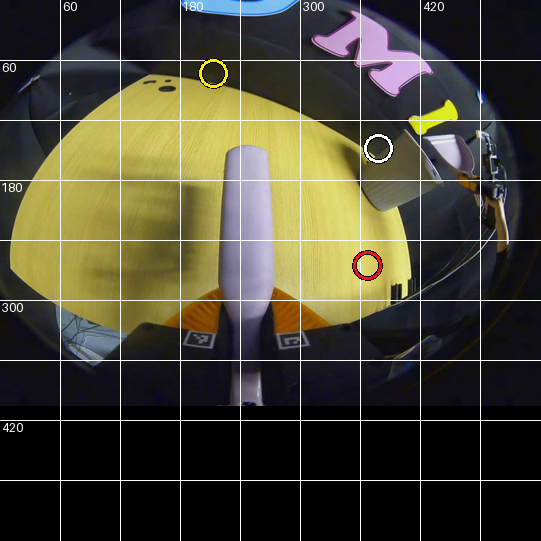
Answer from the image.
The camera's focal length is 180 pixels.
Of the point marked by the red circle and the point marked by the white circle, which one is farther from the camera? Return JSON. {"value": "point marked by the white circle"}
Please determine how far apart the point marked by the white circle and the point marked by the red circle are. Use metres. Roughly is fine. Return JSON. {"value_m": 0.68}
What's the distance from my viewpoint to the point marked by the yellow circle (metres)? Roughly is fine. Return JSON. {"value_m": 0.44}
